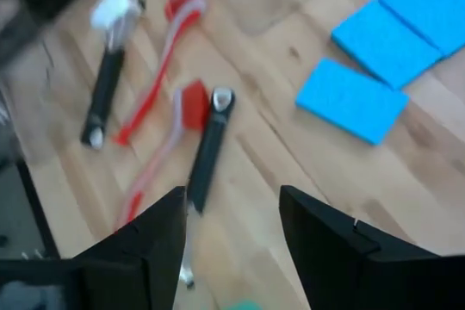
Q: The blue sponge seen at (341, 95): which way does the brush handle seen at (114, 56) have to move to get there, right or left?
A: Right
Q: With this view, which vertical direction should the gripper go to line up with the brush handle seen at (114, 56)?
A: Up
